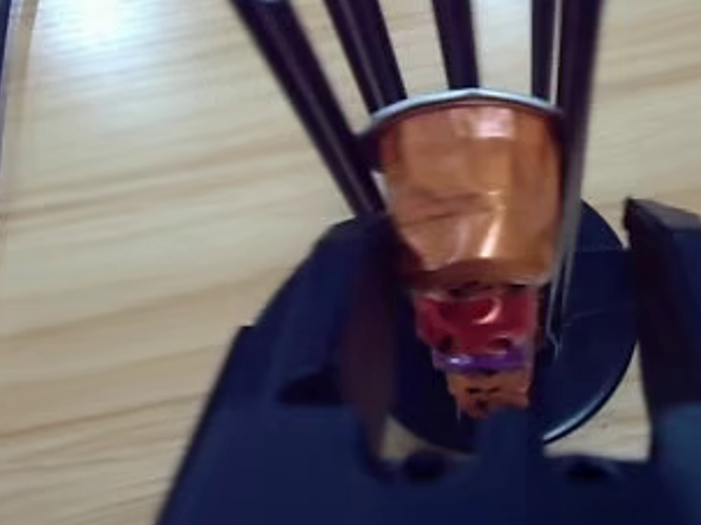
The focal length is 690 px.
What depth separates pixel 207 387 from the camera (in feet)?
0.908

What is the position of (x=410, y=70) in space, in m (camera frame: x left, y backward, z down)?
(-0.026, -0.307, -0.086)

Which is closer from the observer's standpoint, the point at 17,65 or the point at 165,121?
the point at 165,121

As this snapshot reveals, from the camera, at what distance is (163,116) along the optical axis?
12.80 inches

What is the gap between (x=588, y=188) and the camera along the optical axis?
27.0 cm

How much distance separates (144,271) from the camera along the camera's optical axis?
0.985ft

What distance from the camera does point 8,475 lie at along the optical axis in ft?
0.927

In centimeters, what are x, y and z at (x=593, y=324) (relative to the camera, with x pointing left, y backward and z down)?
(-9.0, -24.6, 2.4)

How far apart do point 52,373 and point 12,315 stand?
0.031m

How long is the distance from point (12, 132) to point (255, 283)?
0.136m

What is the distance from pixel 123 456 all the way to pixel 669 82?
0.864 feet

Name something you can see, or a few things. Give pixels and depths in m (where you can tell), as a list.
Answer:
- orange capsule (470,188): 0.100 m
- rack (459,8)

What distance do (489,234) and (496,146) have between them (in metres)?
0.013

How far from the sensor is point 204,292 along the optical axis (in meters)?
0.291

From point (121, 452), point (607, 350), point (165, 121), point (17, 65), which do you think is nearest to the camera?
point (607, 350)

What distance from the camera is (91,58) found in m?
0.345

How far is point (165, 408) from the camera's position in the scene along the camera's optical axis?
278 mm

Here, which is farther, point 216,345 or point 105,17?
point 105,17
